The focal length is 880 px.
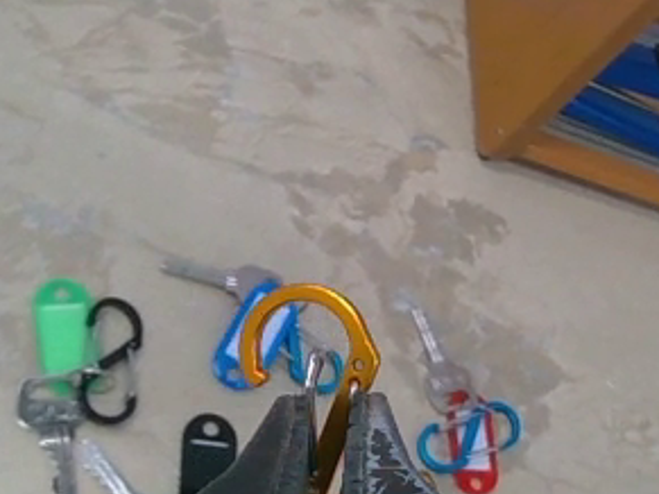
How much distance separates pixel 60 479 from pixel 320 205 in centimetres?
17.5

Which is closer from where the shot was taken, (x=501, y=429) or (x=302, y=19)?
(x=501, y=429)

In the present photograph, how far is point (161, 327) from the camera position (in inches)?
14.15

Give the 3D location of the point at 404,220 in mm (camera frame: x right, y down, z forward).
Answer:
(38, -13, 441)

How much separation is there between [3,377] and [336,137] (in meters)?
0.203

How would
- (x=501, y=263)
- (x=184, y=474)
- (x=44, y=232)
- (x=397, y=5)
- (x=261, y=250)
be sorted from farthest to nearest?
(x=397, y=5) > (x=501, y=263) > (x=261, y=250) > (x=44, y=232) > (x=184, y=474)

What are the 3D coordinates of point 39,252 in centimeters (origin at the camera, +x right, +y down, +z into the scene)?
(-11.4, 0.2, 35.3)

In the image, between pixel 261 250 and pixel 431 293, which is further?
pixel 431 293

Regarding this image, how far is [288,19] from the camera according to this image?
47.7cm

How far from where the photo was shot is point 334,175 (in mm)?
437

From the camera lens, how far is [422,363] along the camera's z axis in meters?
0.404

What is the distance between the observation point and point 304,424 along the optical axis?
12.4 cm

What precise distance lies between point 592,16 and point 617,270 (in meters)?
0.151

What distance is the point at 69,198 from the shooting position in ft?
1.216

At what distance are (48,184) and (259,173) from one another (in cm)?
9.6

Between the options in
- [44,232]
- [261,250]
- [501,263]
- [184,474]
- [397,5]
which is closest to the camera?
[184,474]

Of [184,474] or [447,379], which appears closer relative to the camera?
[184,474]

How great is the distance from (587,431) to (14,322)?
26.9cm

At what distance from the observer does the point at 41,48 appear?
40.1 centimetres

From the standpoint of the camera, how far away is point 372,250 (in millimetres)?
425

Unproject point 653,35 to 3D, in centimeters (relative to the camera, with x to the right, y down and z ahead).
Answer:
(20.5, -13.4, 54.8)

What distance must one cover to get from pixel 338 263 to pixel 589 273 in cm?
15.6

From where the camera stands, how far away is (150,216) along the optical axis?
383 mm
